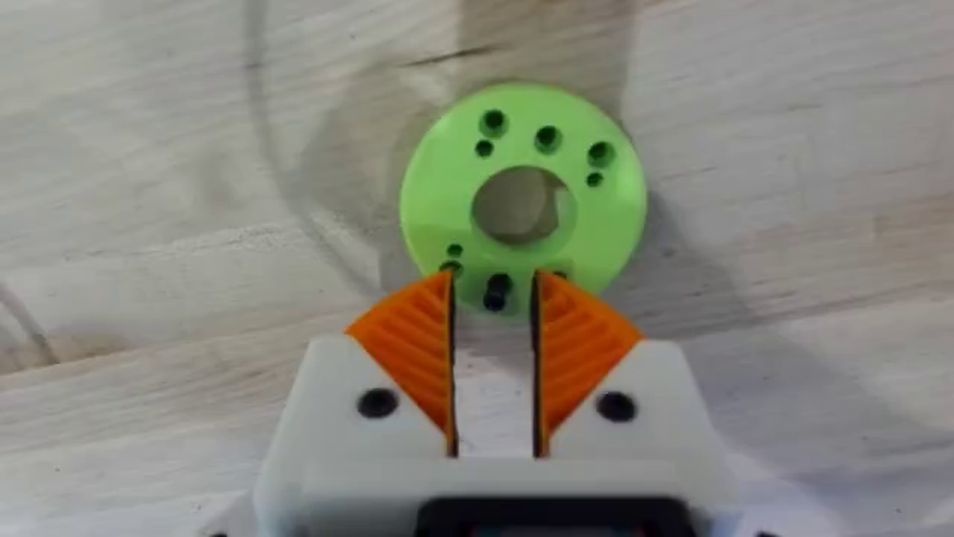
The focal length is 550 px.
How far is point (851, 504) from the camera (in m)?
0.283
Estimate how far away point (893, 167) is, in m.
0.208
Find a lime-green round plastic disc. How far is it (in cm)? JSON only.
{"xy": [517, 126], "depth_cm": 18.3}
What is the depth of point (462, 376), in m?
0.251
